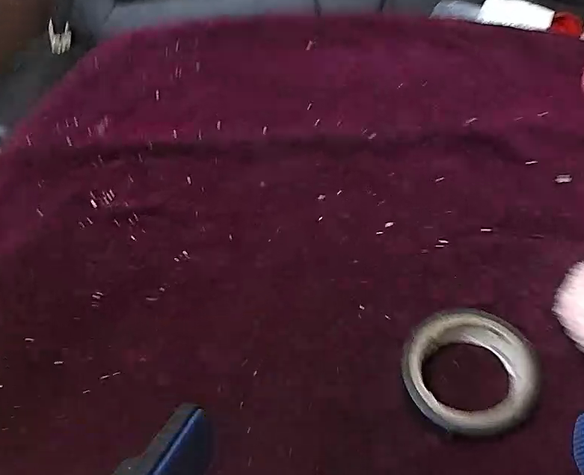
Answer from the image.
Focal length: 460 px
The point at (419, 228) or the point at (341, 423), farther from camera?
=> The point at (419, 228)
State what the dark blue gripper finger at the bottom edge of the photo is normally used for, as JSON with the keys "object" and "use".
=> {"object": "gripper finger", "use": "grasping and holding objects"}
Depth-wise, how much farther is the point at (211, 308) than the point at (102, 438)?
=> 1.6 in
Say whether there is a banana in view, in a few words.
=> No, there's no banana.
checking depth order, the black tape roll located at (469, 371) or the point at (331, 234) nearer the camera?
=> The black tape roll located at (469, 371)
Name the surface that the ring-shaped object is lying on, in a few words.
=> A dark maroon cloth.
